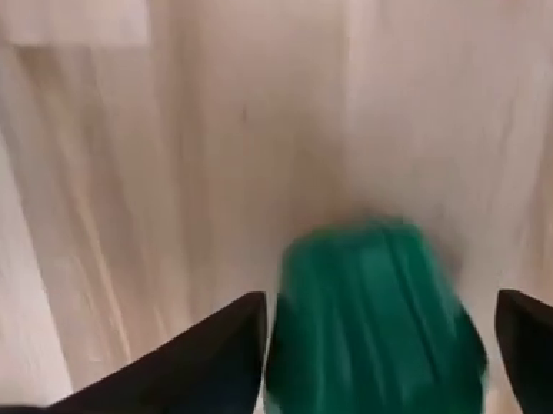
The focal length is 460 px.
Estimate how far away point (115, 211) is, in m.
0.122
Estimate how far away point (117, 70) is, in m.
0.108
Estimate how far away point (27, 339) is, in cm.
14.3
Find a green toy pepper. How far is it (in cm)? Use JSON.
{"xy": [377, 370], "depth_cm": 8.7}
